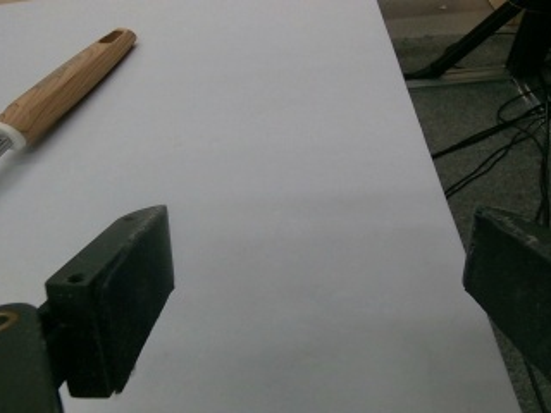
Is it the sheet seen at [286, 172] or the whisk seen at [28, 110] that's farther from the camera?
the whisk
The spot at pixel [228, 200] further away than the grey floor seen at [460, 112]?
no
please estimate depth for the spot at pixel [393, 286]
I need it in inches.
approx. 5.2 inches
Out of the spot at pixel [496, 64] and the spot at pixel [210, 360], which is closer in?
the spot at pixel [210, 360]
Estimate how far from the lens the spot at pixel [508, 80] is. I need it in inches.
approx. 52.2 inches
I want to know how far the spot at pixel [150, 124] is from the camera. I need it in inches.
approx. 8.3 inches
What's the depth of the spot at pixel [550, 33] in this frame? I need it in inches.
approx. 45.5 inches
